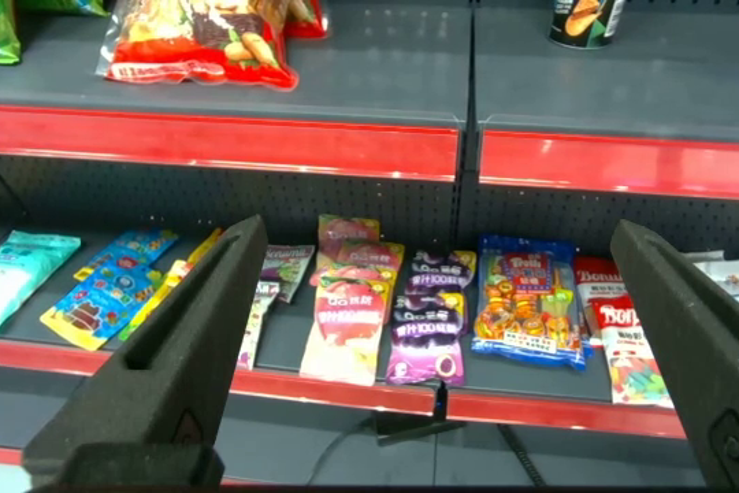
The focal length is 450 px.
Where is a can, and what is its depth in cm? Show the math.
Location: (571, 29)
Opposite edges: (552, 23), (616, 23)
Size in pixels = 616 - 552 = 64 px
Actual size ≈ 6.0 cm
Depth = focal length * actual size / size in pixels = 450 * 6.0 / 64 = 42.2 cm
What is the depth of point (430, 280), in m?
0.738
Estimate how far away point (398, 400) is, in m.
0.626
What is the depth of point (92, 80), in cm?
40.5
